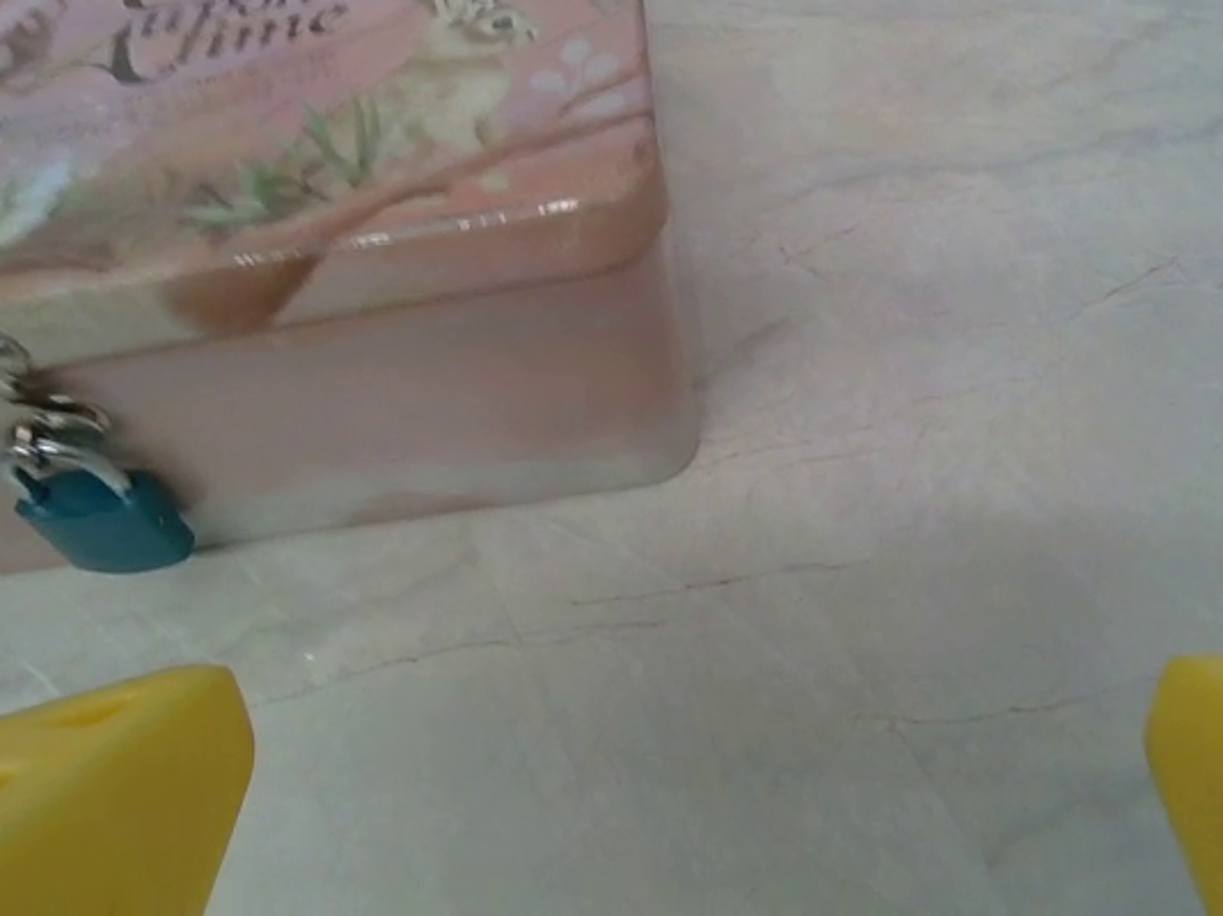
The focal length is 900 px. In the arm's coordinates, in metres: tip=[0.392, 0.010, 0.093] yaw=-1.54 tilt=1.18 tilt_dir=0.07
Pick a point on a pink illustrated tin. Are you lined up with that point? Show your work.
Pink illustrated tin: pixel (328, 186)
Going straight down, the gripper lands at: (743, 883)
Offset right in the picture ≈ -0.060 m
Offset up in the picture ≈ 0.088 m
Picture right, in the arm's axes = (cos(yaw), sin(yaw)) = (cos(-1.54), sin(-1.54)) = (0.031, -1.000)
Picture up, in the arm's axes = (-sin(yaw), cos(yaw)) = (1.000, 0.031)
Move = offset right · picture right + offset up · picture up = -0.060 · (0.031, -1.000) + 0.088 · (1.000, 0.031) = (0.086, 0.063) m
Goal = tip + move = (0.392, 0.010) + (0.086, 0.063) = (0.478, 0.073) m
Length of the move = √(0.086² + 0.063²) = 0.107 m
Lined up (within 0.02 m)? 0.107 ≥ 0.02, so no
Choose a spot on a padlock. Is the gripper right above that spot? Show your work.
Padlock: pixel (104, 516)
Going straight down, the gripper lands at: (743, 883)
Offset right in the picture ≈ -0.124 m
Offset up in the picture ≈ 0.062 m
Picture right, in the arm's axes = (cos(yaw), sin(yaw)) = (cos(-1.54), sin(-1.54)) = (0.031, -1.000)
Picture up, in the arm's axes = (-sin(yaw), cos(yaw)) = (1.000, 0.031)
Move = offset right · picture right + offset up · picture up = -0.124 · (0.031, -1.000) + 0.062 · (1.000, 0.031) = (0.058, 0.126) m
Goal = tip + move = (0.392, 0.010) + (0.058, 0.126) = (0.450, 0.136) m
Length of the move = √(0.058² + 0.126²) = 0.139 m
Lined up (within 0.02 m)? 0.139 ≥ 0.02, so no
